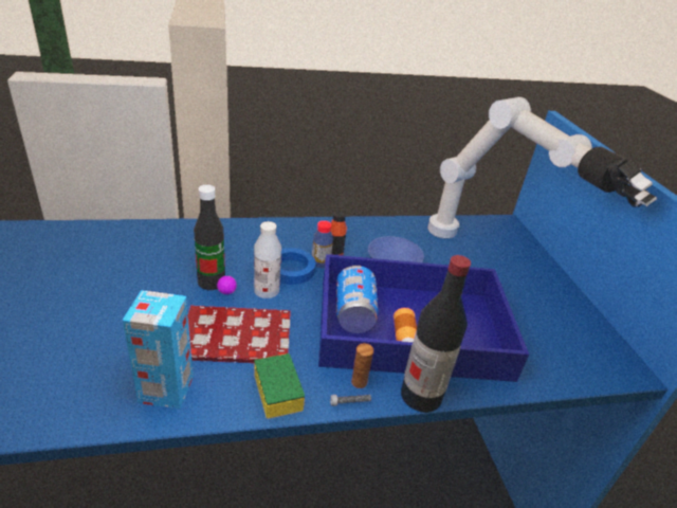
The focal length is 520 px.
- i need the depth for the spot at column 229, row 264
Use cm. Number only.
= 119.2
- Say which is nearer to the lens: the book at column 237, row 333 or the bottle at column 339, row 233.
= book
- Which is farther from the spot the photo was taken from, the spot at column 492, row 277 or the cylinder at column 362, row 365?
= spot at column 492, row 277
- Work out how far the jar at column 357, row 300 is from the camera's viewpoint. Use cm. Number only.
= 100.6
